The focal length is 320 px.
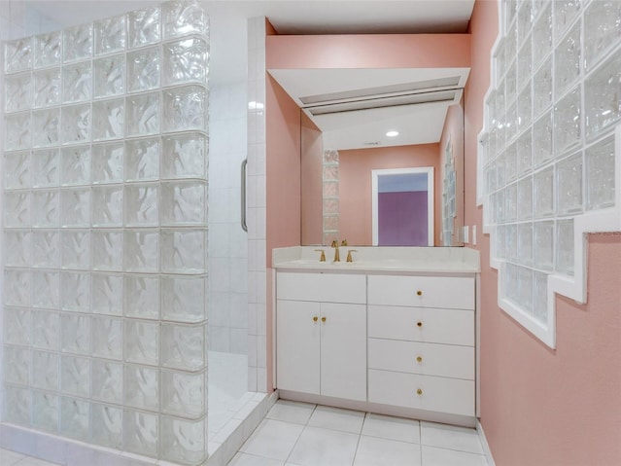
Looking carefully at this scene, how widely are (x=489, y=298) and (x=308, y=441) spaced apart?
121 cm

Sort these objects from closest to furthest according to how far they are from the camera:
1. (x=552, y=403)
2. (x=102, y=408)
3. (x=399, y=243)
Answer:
1. (x=552, y=403)
2. (x=102, y=408)
3. (x=399, y=243)

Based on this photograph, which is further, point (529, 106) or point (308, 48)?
point (308, 48)

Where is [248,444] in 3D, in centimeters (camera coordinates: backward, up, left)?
(-170, -113, 33)

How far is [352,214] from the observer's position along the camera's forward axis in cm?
254

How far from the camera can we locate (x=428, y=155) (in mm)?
2404

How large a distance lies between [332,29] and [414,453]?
257cm

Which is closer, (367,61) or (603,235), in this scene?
(603,235)

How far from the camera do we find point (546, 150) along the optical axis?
2.94 feet

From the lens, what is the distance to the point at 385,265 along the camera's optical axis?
208 cm

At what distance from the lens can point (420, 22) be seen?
2054mm

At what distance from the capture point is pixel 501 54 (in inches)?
52.4

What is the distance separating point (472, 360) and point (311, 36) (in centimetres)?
219

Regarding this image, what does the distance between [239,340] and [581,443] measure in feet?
8.55

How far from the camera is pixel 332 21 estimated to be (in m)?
2.05

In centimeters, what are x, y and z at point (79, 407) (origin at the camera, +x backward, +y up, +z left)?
(-151, -83, 110)

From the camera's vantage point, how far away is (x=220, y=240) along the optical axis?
9.81 ft

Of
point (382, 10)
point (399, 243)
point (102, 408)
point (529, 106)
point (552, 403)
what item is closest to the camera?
point (552, 403)

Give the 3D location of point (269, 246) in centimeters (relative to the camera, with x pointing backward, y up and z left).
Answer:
(-209, -9, 27)

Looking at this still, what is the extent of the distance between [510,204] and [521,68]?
18.5 inches

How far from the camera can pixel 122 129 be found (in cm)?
143

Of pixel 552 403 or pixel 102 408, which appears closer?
pixel 552 403

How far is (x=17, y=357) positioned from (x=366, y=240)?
220 cm
